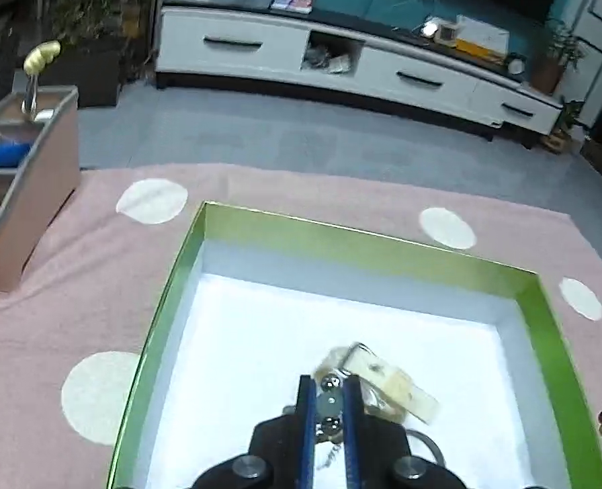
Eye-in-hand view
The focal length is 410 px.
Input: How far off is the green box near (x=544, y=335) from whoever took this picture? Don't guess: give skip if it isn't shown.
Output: Looks like 27.9 cm.
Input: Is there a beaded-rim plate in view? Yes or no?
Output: no
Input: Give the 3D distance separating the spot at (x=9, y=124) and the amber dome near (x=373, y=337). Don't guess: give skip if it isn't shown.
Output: skip
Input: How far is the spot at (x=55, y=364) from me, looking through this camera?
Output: Looks like 24.3 cm.
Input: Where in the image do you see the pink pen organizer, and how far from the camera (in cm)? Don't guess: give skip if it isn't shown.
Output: (x=11, y=191), 25.7 cm
